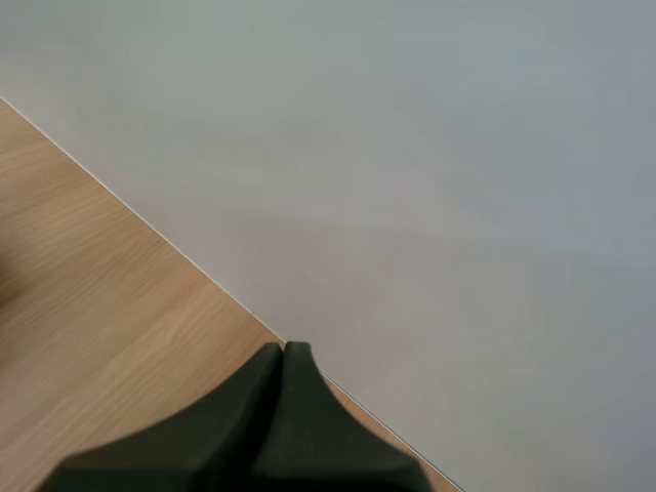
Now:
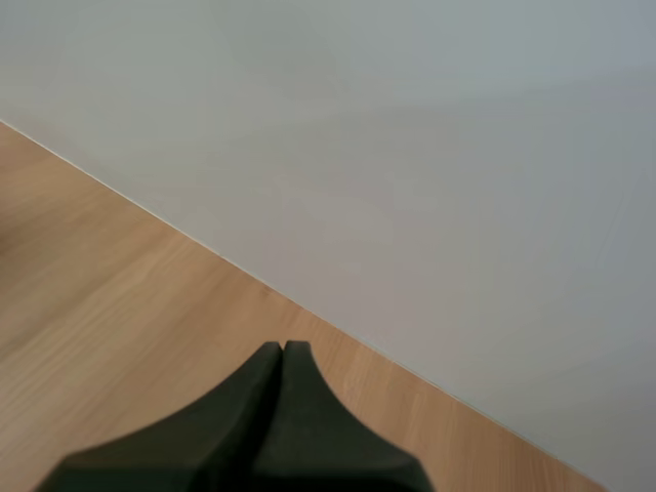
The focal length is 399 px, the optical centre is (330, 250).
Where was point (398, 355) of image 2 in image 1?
[428, 453]
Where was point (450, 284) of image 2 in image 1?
[502, 418]
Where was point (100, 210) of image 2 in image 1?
[133, 252]
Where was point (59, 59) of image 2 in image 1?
[100, 97]
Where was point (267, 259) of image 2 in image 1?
[300, 332]
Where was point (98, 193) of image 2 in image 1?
[133, 229]
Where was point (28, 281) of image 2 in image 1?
[50, 340]
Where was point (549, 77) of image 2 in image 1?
out of view
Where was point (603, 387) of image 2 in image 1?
out of view
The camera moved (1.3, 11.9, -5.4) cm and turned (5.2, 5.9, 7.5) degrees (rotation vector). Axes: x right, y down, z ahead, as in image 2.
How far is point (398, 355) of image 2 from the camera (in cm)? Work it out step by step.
Same point in image 1: (428, 453)
Lens distortion: small
Corrected for the turn = (428, 453) rotated by (-5.2, -5.9, -7.5) degrees = (418, 483)
Disparity in y = 483 - 355 = 128 px
Pixels from centre = 483 - 250 = 233 px
Depth = (focal length × move down - pixels from centre × move ahead) / disparity = (399 × 11.9 - 233 × (-5.4)) / 128 = (4748.1 - (-1258.2)) / 128 = 6006.3 / 128 = 46.9 cm
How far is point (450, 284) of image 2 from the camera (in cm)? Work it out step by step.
Same point in image 1: (502, 418)
Lens distortion: small
Corrected for the turn = (502, 418) rotated by (-5.2, -5.9, -7.5) degrees = (483, 433)
Disparity in y = 433 - 284 = 149 px
Pixels from centre = 433 - 250 = 183 px
Depth = (focal length × move down - pixels from centre × move ahead) / disparity = (399 × 11.9 - 183 × (-5.4)) / 149 = (4748.1 - (-988.2)) / 149 = 5736.3 / 149 = 38.5 cm
